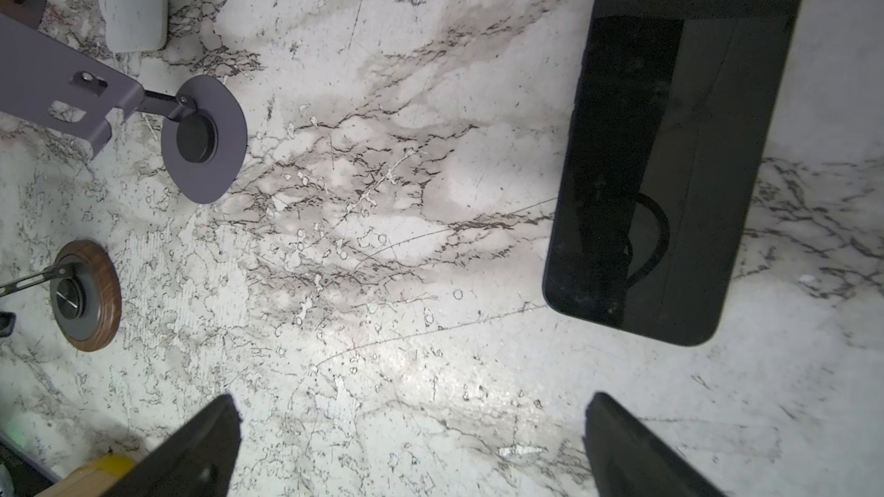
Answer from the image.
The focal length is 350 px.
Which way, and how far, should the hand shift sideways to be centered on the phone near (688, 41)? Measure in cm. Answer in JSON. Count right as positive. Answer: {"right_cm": 12}
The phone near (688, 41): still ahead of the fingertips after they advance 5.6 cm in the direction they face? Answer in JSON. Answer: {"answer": true}
